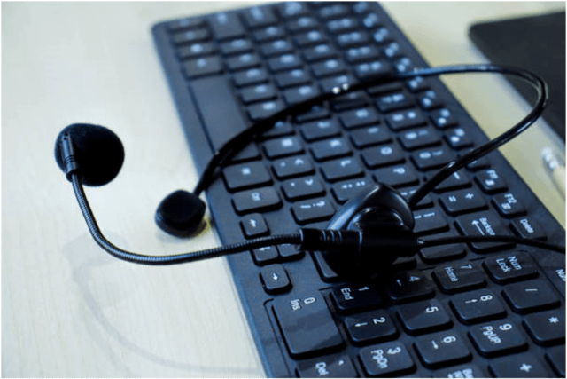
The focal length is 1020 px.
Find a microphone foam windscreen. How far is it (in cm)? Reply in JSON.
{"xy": [93, 152], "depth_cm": 37.3}
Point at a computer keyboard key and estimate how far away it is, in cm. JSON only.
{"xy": [306, 325], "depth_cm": 33.9}
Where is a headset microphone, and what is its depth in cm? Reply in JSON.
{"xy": [345, 232], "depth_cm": 34.2}
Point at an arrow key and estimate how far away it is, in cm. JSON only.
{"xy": [370, 327], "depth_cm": 33.7}
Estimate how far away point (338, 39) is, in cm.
48.1
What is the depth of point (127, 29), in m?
0.52
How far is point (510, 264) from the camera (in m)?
0.36
